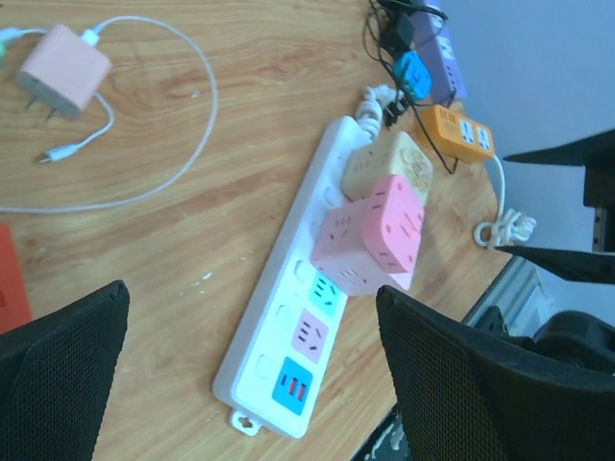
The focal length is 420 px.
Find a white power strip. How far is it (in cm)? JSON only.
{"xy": [268, 381], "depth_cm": 30.0}
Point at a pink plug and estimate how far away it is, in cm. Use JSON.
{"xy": [367, 245], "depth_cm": 29.4}
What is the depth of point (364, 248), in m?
0.305
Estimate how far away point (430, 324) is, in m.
0.100
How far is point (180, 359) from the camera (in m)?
0.295
